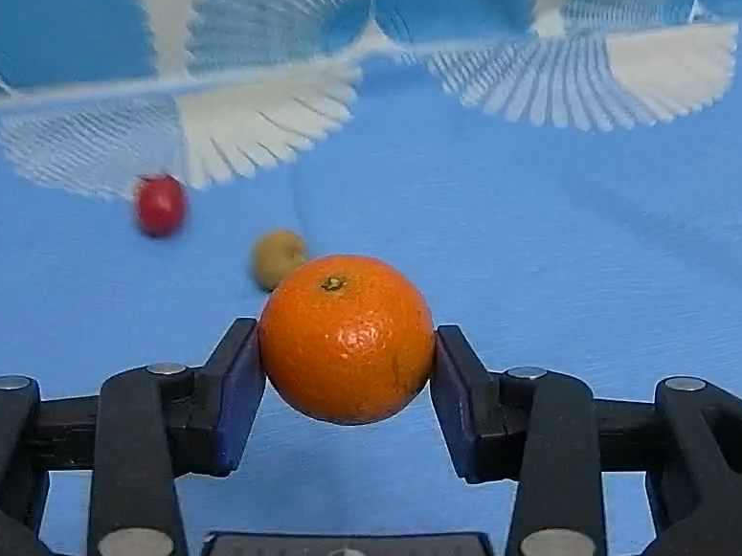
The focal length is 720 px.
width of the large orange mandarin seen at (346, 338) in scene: 3.3 centimeters
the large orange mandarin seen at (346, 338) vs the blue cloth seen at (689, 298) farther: the blue cloth
